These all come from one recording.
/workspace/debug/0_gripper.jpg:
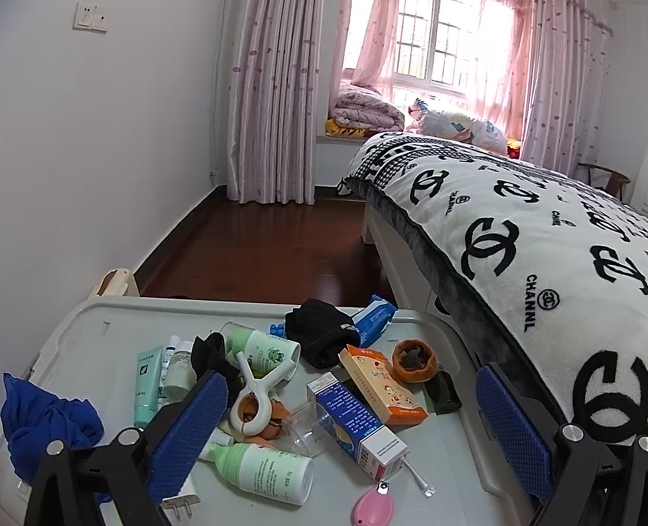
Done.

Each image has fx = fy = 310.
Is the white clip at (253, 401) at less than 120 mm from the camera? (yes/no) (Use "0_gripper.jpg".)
No.
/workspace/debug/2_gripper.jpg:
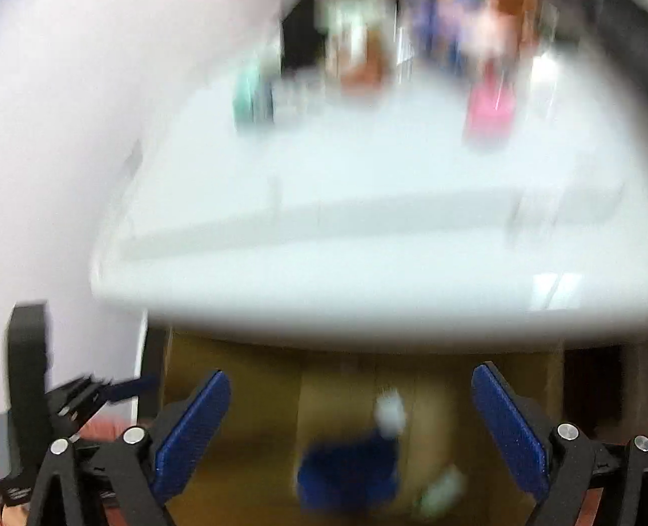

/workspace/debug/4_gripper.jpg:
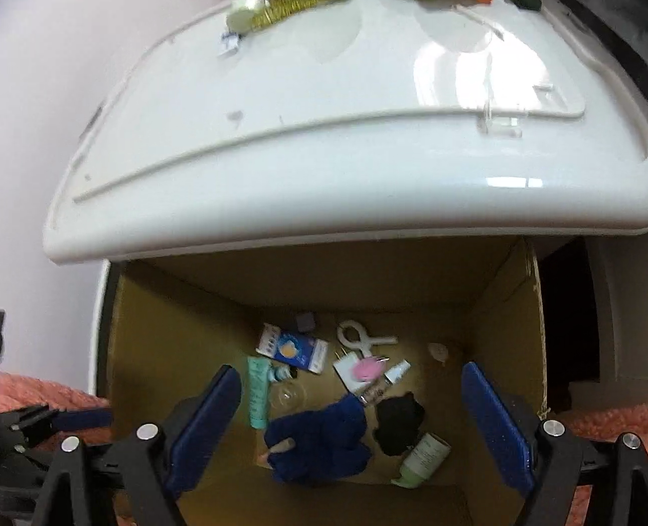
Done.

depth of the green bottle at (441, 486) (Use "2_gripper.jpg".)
343 mm.
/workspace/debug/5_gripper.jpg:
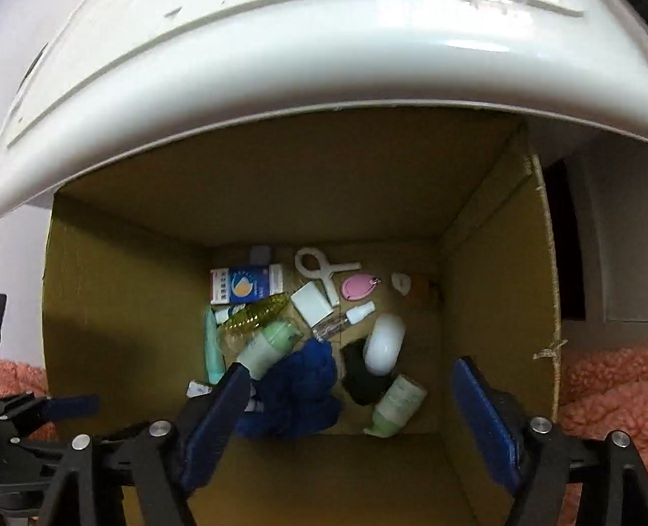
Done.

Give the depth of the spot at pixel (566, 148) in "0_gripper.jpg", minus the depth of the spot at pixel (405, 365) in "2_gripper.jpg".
1302 mm.
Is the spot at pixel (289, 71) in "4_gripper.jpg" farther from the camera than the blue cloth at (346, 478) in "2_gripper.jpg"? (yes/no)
No.
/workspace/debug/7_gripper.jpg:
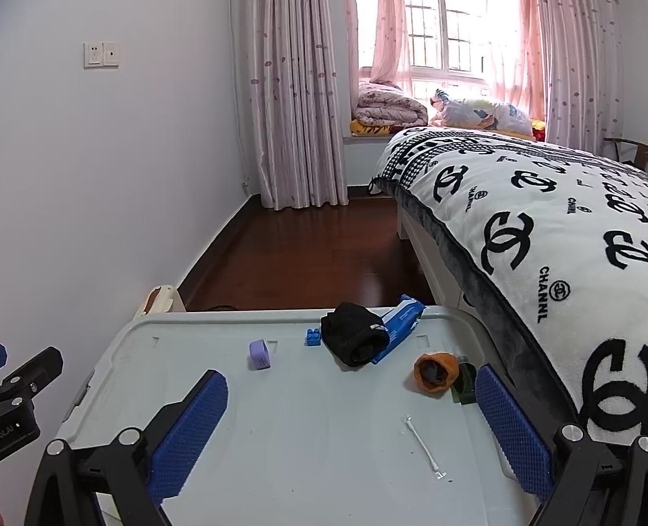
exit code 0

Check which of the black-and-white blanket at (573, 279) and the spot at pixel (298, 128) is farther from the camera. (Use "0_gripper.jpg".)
The spot at pixel (298, 128).
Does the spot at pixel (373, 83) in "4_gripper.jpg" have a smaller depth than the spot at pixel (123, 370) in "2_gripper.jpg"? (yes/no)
Yes.
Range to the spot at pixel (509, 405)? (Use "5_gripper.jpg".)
72 mm.
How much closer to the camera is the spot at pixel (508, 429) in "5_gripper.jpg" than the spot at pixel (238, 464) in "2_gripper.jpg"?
315 mm.
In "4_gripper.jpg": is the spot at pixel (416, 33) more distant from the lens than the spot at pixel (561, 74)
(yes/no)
Yes.
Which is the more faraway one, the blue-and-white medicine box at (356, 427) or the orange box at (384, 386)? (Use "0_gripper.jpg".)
The orange box.
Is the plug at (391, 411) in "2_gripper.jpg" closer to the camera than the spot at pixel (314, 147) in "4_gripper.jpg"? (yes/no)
No.
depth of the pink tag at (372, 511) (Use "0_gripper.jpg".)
200 mm.
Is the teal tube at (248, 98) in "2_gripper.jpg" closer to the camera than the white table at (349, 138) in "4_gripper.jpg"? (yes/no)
No.
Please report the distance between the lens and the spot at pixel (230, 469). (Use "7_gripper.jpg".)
277 mm.
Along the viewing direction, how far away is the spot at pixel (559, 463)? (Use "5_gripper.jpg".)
42 mm.
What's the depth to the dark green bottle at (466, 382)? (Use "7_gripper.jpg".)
325 mm.
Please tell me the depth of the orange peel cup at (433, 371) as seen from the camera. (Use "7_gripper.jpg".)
331 mm.
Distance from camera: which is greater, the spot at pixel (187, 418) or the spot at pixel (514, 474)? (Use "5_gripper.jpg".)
The spot at pixel (187, 418).
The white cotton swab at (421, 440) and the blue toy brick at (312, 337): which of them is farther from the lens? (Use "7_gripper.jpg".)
The blue toy brick.
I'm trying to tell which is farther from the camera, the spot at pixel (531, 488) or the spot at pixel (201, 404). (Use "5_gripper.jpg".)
The spot at pixel (201, 404).
